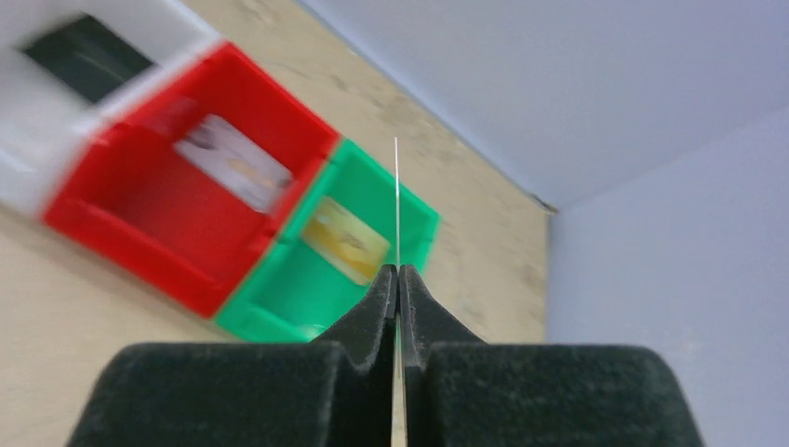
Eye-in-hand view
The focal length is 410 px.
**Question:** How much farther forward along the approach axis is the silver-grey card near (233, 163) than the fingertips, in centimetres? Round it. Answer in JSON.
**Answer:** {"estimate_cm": 19}

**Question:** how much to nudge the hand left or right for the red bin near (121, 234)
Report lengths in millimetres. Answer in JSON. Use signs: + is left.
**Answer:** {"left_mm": 176}

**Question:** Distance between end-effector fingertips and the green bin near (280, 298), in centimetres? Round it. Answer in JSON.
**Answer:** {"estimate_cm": 22}

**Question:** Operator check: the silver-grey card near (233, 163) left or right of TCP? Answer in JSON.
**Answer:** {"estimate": "left"}

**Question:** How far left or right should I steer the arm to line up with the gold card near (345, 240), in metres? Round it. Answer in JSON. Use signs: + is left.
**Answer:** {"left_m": 0.05}

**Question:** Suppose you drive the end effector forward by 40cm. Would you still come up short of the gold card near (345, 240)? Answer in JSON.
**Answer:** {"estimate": false}

